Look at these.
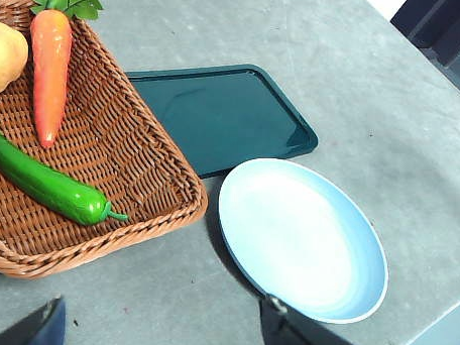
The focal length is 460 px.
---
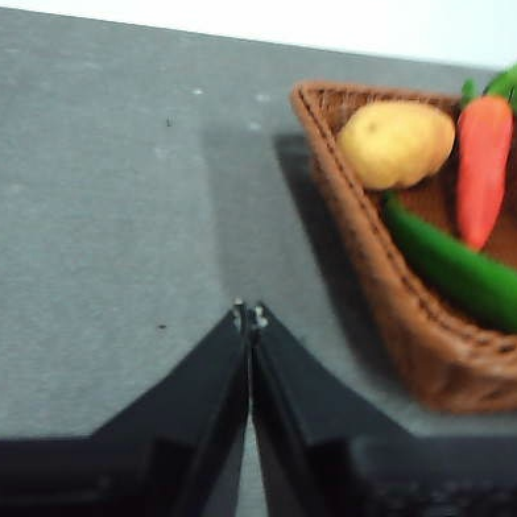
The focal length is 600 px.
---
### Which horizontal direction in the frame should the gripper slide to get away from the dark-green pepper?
left

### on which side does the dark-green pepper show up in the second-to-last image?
left

